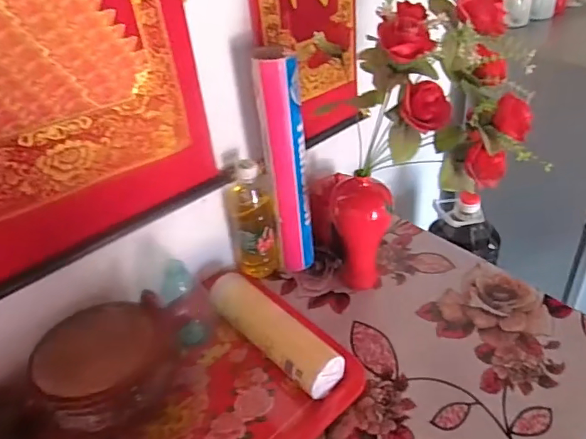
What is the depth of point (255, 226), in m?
0.765
